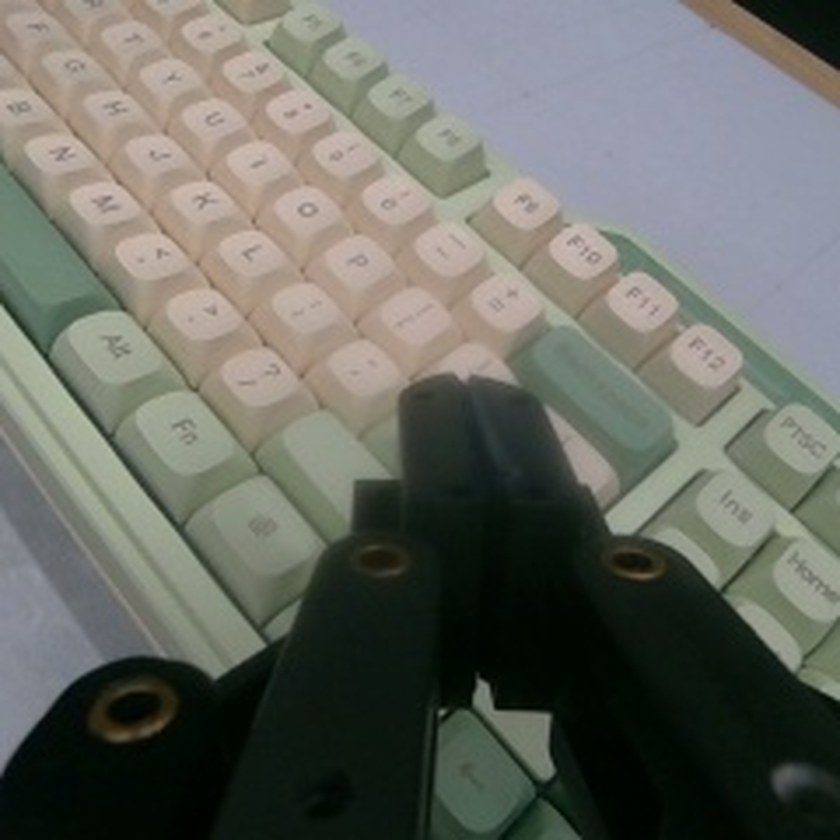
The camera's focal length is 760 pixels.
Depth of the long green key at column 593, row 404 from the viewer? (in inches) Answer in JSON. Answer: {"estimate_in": 6.3}
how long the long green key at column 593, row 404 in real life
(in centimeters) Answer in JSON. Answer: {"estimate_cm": 3.6}
